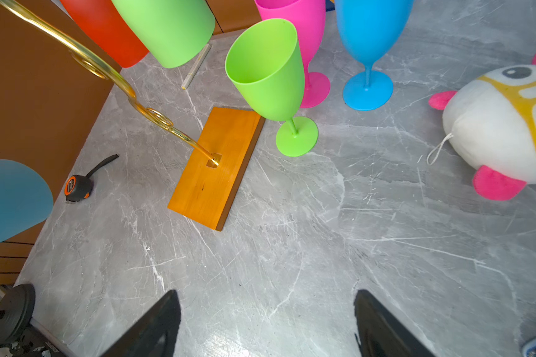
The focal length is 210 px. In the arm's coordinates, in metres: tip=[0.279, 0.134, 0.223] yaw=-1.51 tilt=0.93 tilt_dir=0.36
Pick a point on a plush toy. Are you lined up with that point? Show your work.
Plush toy: pixel (507, 118)
Where the gripper would land if lowered straight down: (323, 283)
Offset right in the picture ≈ 0.196 m
Offset up in the picture ≈ 0.136 m
Picture right, in the arm's axes = (cos(yaw), sin(yaw)) = (cos(-1.51), sin(-1.51)) = (0.061, -0.998)
Picture up, in the arm's axes = (-sin(yaw), cos(yaw)) = (0.998, 0.061)
Move = offset right × picture right + offset up × picture up = 0.196 × (0.061, -0.998) + 0.136 × (0.998, 0.061) = (0.148, -0.187) m
Target = tip + move = (0.279, 0.134) + (0.148, -0.187) = (0.427, -0.053) m
Distance to move = √(0.148² + (-0.187)²) = 0.238 m
Lined up (within 0.02 m)? 0.238 ≥ 0.02, so no
